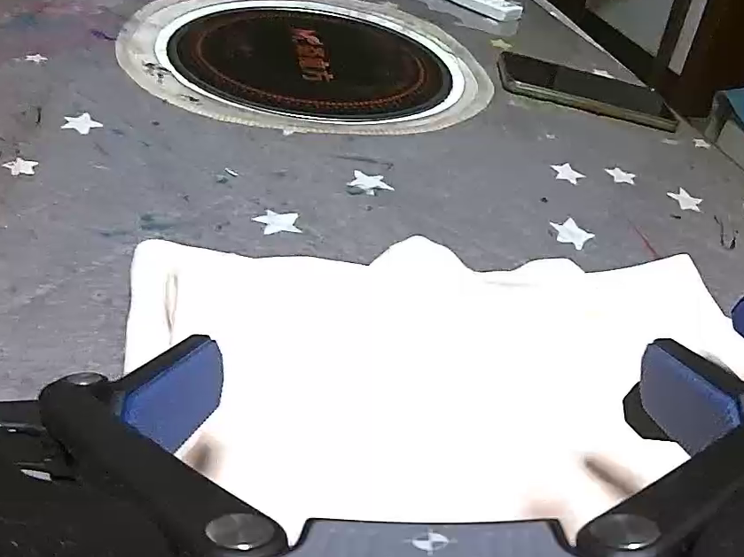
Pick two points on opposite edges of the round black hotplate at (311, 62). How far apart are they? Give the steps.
True span ≈ 23.8 cm
Opposite edges: (168, 41), (452, 84)
Span in the image = √((452 - 168)² + (84 - 41)²) = 287 px
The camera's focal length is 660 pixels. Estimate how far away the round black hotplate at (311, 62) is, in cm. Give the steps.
Depth = focal length · true span / span in the image = 660 · 23.8 / 287 = 54.7 cm
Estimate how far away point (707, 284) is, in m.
0.36
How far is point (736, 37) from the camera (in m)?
2.35
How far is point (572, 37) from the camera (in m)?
0.75
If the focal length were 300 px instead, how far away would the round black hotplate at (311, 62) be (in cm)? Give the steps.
Depth = focal length · true span / span in the image = 300 · 23.8 / 287 = 24.9 cm
